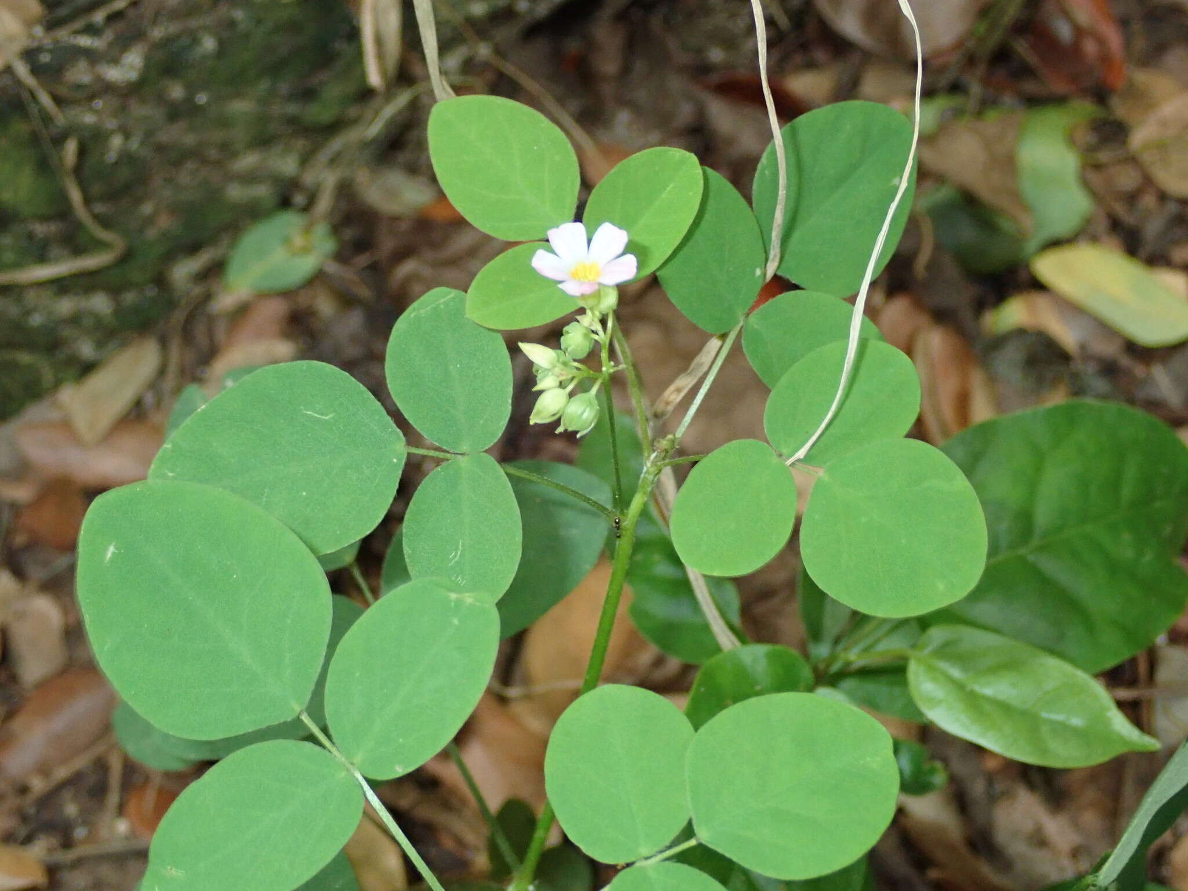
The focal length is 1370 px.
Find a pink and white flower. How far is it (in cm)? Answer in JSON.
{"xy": [586, 258], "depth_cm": 15.9}
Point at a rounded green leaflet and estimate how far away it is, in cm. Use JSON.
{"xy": [200, 607], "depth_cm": 15.3}
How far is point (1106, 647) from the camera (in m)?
0.218
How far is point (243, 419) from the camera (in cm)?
16.1
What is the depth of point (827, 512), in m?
0.160
